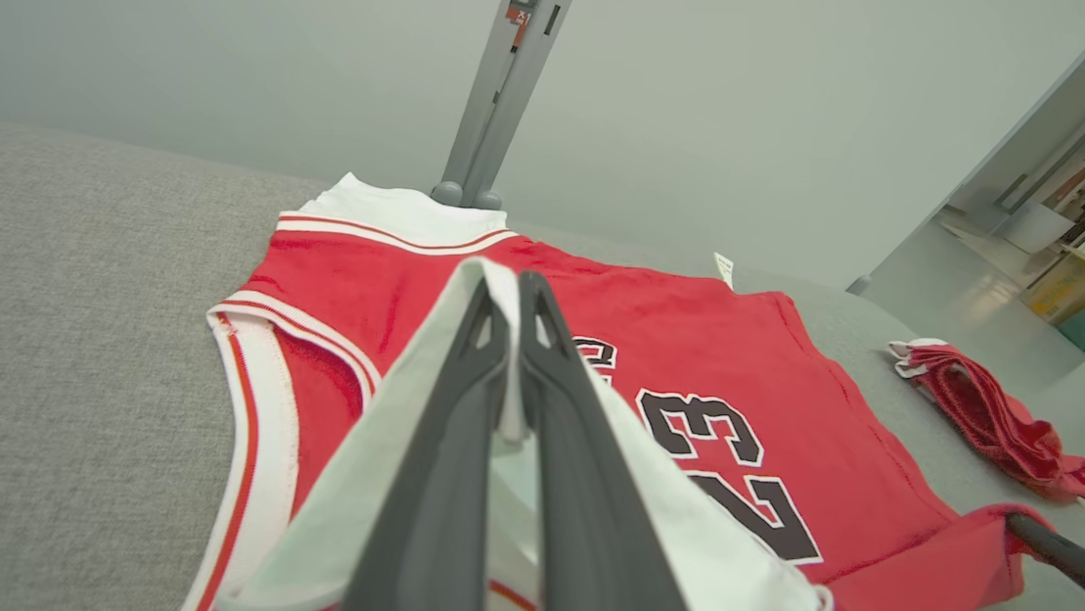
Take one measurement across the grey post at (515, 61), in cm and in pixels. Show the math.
True size: about 7.8 cm
Edges: (484, 49), (542, 71)
Size in pixels = sqrt((542 - 484)^2 + (71 - 49)^2) = 62 px
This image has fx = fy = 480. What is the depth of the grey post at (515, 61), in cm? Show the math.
Distance from the camera = focal length * true size / size in pixels = 480 * 7.8 / 62 = 60.4 cm
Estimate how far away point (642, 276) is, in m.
0.37
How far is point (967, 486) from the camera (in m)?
0.33
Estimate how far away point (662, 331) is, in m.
0.33
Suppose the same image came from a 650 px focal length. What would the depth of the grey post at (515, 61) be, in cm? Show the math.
Distance from the camera = focal length * true size / size in pixels = 650 * 7.8 / 62 = 81.8 cm
